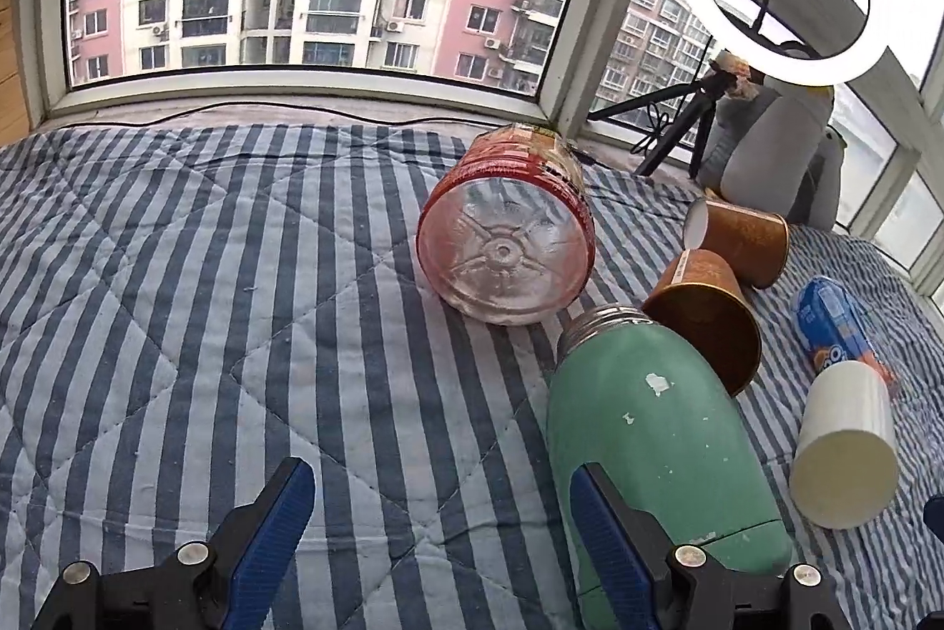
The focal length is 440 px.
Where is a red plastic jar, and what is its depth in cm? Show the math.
Pixel: (509, 236)
Edge pixels: (415, 248), (590, 208)
Size in pixels = sqrt((590 - 415)^2 + (248 - 208)^2) = 180 px
Actual size ≈ 8.2 cm
Depth = focal length * actual size / size in pixels = 440 * 8.2 / 180 = 20.0 cm
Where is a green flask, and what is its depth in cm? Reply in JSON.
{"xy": [654, 437], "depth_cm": 11.9}
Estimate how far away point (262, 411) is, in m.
0.167
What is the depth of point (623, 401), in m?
0.132
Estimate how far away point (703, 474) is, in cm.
10.6
